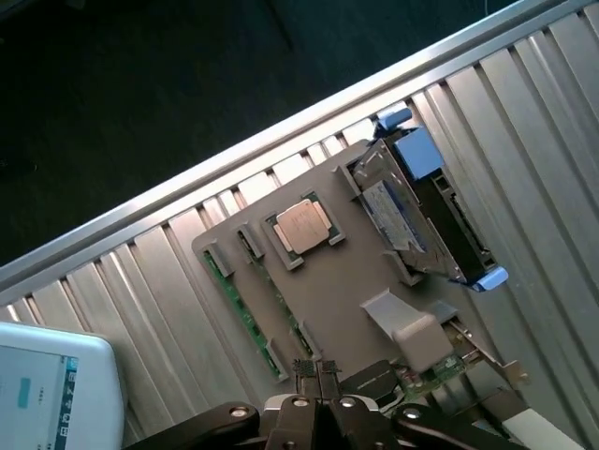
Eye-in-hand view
Could you estimate how far the point at (x=544, y=13) is from the camera? (in millimetres) Leave out the unit.
384
Measured from the camera, is the point at (x=53, y=357) farther than the point at (x=475, y=278)?
yes
Give me the range from the camera to the point at (x=489, y=179). (in millimetres) Leave out the unit.
377
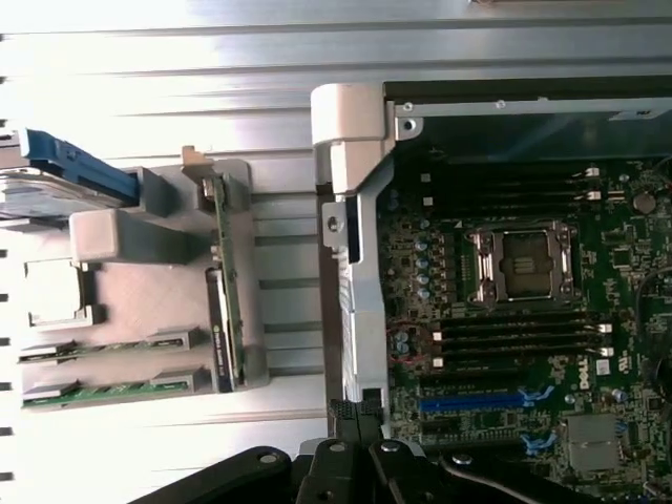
Could you estimate how far the point at (x=222, y=163) is from the camera? (in millimetres) Leave out the unit.
381
Give me the range from the camera to the point at (x=243, y=330). (in millimetres) Leave out the unit.
370
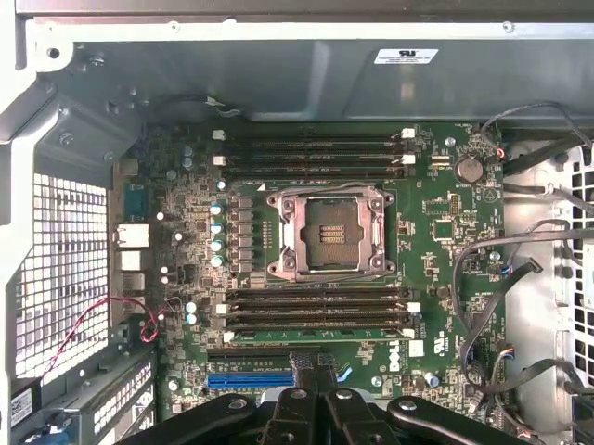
Could you estimate how far the point at (x=198, y=118) is from the camera? (in millimetres) Leave out the unit.
286
Give me the range from the camera to the point at (x=86, y=28). (in millimetres) Leave out the unit.
149
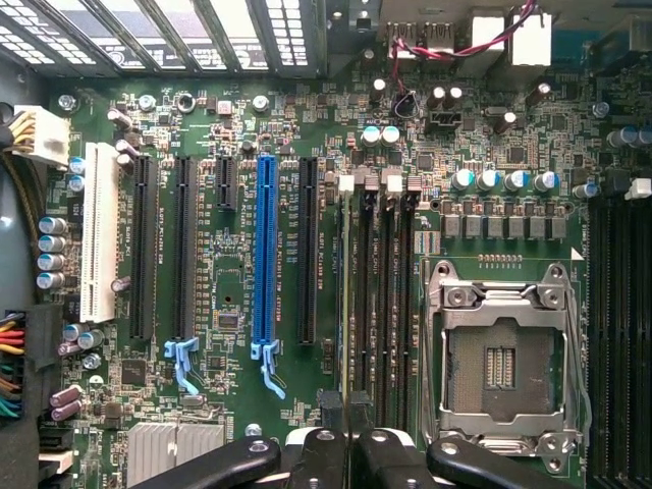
Could you estimate how far the point at (x=174, y=205) is from the camera? (in millimetres) Leave out the unit.
202
Give me the range from the camera to the point at (x=149, y=245). (in millimetres) Leave out the unit.
198
